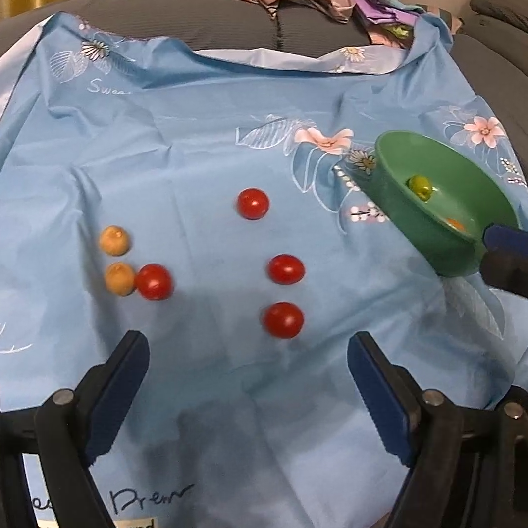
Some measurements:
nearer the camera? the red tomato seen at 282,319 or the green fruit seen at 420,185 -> the red tomato
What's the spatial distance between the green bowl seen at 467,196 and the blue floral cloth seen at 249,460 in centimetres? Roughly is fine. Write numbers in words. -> forty-two centimetres
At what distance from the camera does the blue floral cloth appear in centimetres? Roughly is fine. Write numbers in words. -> fifteen centimetres
